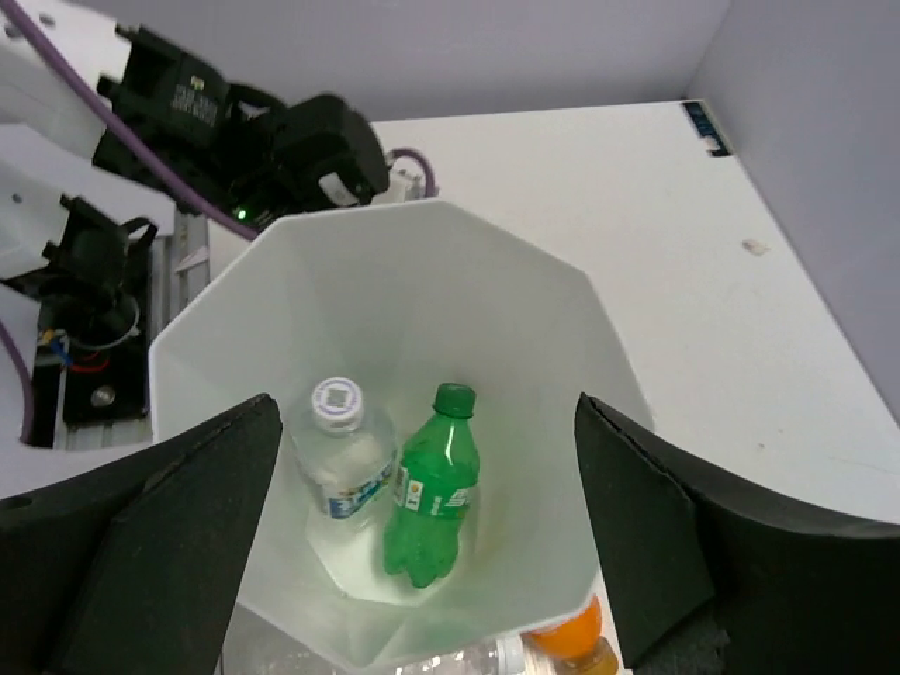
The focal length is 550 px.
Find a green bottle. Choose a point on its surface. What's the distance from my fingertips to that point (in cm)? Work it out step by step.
Where the fingertips would meet: at (427, 407), depth ~ 14.9 cm
Green bottle: at (429, 492), depth ~ 37.8 cm
Forward = object depth - fingertip depth = 37.8 - 14.9 = 22.9 cm
Right of the fingertips ~ -0.8 cm
Down from the fingertips ~ 8.4 cm
Total distance = sqrt(forward**2 + right**2 + down**2) = sqrt(22.9**2 + (-0.8)**2 + 8.4**2) = 24.4 cm
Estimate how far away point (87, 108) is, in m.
0.297
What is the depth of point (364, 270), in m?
0.325
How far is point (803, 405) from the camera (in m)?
0.587
